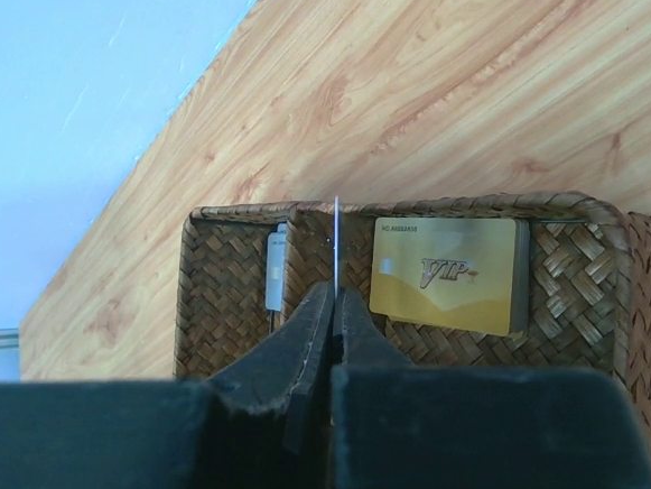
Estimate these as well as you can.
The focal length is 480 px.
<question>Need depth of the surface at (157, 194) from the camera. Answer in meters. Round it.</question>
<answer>0.53 meters</answer>
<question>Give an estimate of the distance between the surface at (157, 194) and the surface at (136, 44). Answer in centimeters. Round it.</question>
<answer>16 centimeters</answer>
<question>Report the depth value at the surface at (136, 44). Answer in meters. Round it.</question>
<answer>0.43 meters</answer>
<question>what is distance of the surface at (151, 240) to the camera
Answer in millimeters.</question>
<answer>533 millimeters</answer>
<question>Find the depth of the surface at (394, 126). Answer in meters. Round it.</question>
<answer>0.29 meters</answer>
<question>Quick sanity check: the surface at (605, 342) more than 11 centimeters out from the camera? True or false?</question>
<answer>True</answer>
